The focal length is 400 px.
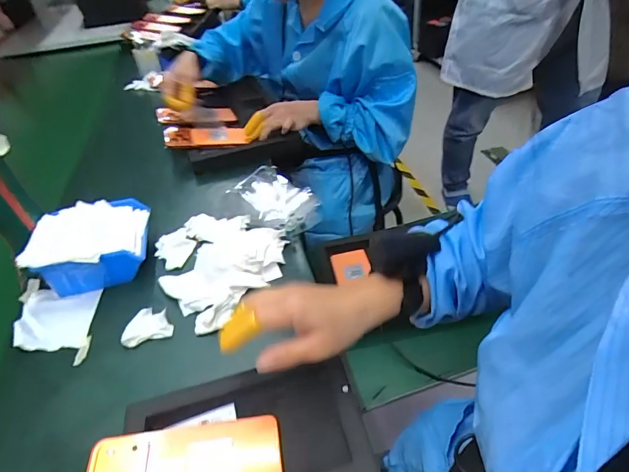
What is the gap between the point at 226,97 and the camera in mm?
942

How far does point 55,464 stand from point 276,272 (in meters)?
0.308

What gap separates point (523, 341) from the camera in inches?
10.56

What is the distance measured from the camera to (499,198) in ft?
1.208

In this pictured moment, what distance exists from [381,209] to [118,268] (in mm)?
750

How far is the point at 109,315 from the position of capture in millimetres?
537

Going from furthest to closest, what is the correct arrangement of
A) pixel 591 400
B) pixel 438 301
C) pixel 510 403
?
1. pixel 438 301
2. pixel 510 403
3. pixel 591 400

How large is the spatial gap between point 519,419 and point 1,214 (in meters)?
0.629

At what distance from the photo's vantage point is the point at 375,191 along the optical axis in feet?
3.547

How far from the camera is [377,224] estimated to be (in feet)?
3.780

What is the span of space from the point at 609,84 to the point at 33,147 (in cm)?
236.5

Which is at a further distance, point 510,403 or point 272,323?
point 272,323

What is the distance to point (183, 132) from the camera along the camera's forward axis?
79.8 cm

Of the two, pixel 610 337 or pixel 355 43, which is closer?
pixel 610 337

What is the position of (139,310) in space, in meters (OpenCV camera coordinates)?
(-0.229, 0.098, 0.538)

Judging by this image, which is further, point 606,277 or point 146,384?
point 146,384

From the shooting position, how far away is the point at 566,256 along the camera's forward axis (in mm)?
250

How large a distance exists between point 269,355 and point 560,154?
11.45 inches

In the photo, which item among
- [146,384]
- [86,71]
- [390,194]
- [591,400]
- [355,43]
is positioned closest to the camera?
[591,400]

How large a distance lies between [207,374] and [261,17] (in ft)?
2.607

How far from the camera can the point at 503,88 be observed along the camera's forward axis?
48.39 inches

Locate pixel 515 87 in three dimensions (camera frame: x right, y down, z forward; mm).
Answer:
(645, -476, 1230)

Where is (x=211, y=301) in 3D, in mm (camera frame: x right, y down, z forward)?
(-133, 86, 526)
